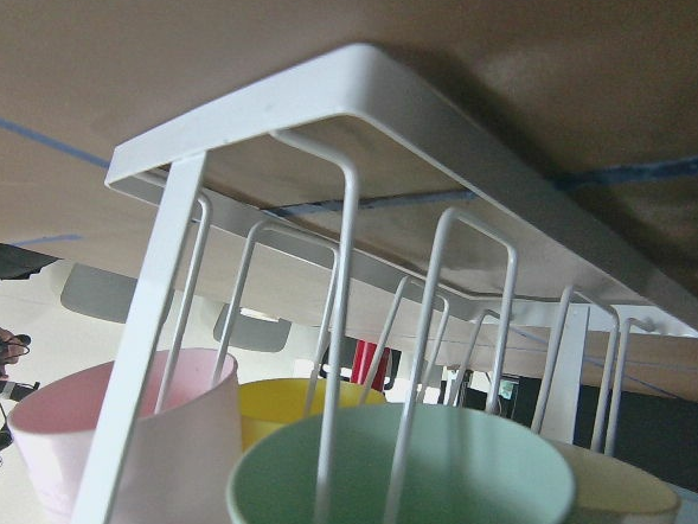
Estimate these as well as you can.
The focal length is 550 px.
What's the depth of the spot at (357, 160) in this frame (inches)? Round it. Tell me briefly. The depth of the spot at (357, 160) is 6 inches.
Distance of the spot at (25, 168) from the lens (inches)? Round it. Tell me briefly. The distance between the lens and the spot at (25, 168) is 10 inches.
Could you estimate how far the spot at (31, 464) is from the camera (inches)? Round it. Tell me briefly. In camera coordinates, the spot at (31, 464) has a depth of 7 inches.
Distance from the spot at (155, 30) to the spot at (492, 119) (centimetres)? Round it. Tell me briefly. The distance separating the spot at (492, 119) and the spot at (155, 30) is roughly 8 centimetres.
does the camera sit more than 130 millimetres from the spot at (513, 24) No.
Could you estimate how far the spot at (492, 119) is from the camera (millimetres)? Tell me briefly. The depth of the spot at (492, 119) is 126 millimetres.
